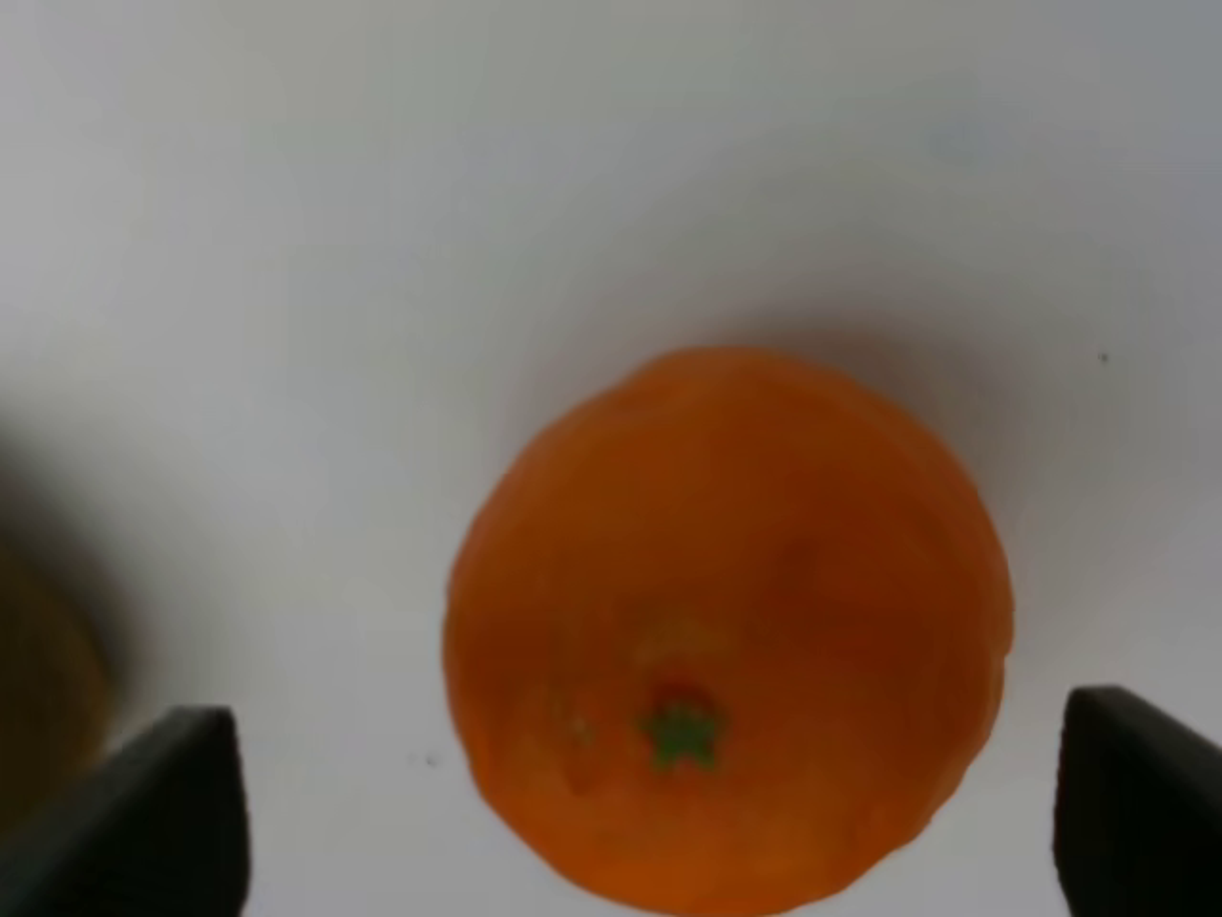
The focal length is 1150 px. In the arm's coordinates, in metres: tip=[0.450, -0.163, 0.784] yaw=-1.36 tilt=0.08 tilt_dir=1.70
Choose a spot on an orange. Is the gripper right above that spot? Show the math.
Orange: at (730, 621)
Going straight down, the gripper lands at: (655, 709)
Offset right in the picture ≈ 0.008 m
Offset up in the picture ≈ 0.008 m
Picture right, in the arm's axes = (cos(yaw), sin(yaw)) = (cos(-1.36), sin(-1.36)) = (0.209, -0.978)
Picture up, in the arm's axes = (-sin(yaw), cos(yaw)) = (0.978, 0.209)
Move = offset right × picture right + offset up × picture up = 0.008 × (0.209, -0.978) + 0.008 × (0.978, 0.209) = (0.009, -0.006) m
Target = tip + move = (0.450, -0.163) + (0.009, -0.006) = (0.459, -0.169) m
Length of the move = √(0.009² + (-0.006)²) = 0.011 m
Lined up (within 0.02 m)? 0.011 < 0.02, so yes
